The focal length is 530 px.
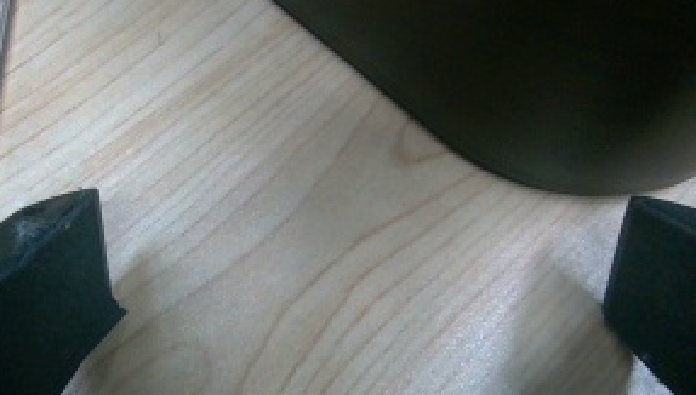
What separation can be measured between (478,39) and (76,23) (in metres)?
0.093

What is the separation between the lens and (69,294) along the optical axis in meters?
0.072

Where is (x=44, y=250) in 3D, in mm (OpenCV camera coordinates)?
(-40, 7, 67)

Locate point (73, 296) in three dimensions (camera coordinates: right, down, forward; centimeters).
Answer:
(-4.0, 1.4, 7.3)

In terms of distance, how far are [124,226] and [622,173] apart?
9.3 cm

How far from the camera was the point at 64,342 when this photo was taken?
7.1cm

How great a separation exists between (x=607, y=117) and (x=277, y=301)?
0.063 m

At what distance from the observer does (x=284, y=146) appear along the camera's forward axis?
0.360ft

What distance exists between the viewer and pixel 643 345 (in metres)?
0.083

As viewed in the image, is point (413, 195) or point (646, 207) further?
point (413, 195)

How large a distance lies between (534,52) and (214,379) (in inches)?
2.90

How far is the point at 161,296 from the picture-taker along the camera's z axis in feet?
0.309

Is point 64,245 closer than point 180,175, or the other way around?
point 64,245

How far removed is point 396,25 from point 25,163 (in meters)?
0.079

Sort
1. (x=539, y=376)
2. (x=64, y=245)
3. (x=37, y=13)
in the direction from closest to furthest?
1. (x=64, y=245)
2. (x=539, y=376)
3. (x=37, y=13)

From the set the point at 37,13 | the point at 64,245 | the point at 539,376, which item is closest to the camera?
the point at 64,245

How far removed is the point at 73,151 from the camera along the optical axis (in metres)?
0.105

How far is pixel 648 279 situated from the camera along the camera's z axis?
8.0cm

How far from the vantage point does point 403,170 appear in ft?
0.359

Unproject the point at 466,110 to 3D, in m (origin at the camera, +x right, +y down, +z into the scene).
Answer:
(0.022, -0.016, 0.099)

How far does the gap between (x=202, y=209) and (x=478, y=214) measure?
55 millimetres

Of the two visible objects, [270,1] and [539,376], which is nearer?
[539,376]

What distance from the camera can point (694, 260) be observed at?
72 millimetres
